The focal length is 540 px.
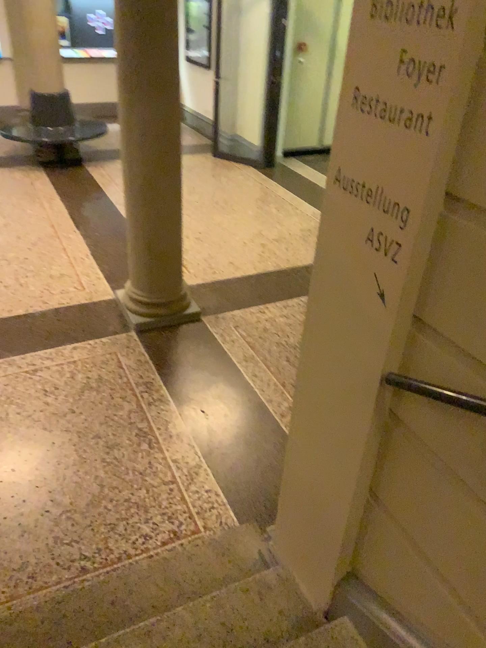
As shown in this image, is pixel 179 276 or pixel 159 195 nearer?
pixel 159 195

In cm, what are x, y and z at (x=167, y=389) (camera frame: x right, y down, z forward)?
(-48, 46, 342)

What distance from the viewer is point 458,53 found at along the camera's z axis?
1001 millimetres

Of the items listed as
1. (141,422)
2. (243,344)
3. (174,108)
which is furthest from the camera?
(243,344)

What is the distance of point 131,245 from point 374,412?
9.16ft

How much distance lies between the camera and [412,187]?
3.76 ft

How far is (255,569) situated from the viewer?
2.14 meters

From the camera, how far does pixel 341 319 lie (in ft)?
4.85

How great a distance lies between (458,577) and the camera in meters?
1.32

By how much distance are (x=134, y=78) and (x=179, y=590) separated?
2760 mm

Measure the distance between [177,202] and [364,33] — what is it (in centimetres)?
265

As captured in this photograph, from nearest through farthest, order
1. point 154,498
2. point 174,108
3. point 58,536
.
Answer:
point 58,536
point 154,498
point 174,108

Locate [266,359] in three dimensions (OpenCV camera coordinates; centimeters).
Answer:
(16, 29, 373)

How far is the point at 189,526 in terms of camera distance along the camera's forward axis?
2555 millimetres

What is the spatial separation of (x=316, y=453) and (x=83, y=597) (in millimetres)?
1170

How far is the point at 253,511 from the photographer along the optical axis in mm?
2654

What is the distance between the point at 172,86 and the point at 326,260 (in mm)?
2296

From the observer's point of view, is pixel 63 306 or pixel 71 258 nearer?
pixel 63 306

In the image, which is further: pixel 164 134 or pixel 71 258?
pixel 71 258

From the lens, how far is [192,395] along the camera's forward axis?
339 centimetres

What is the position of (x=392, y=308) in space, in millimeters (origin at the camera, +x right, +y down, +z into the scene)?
(357, -19, 1281)

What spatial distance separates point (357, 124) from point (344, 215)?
0.72 ft

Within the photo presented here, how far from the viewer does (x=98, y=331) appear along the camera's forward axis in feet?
12.8
